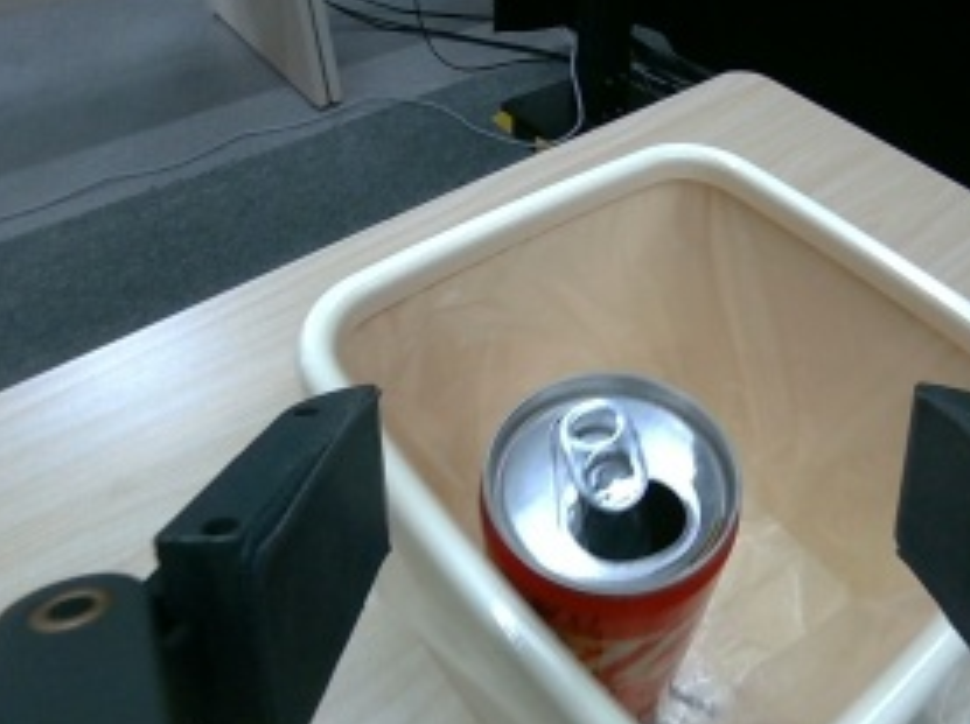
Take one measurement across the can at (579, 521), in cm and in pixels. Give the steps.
Physical size: about 5.1 cm
Edge pixels: (486, 482), (714, 579)
Size in the image = sqrt((714 - 486)^2 + (579 - 482)^2) = 248 px
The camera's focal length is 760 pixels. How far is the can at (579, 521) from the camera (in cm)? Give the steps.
Distance = focal length * physical size / size in the image = 760 * 5.1 / 248 = 15.6 cm
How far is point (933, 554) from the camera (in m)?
0.093
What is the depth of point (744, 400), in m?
0.295
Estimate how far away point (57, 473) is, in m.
0.323
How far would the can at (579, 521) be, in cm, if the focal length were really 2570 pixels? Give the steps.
Distance = focal length * physical size / size in the image = 2570 * 5.1 / 248 = 52.9 cm
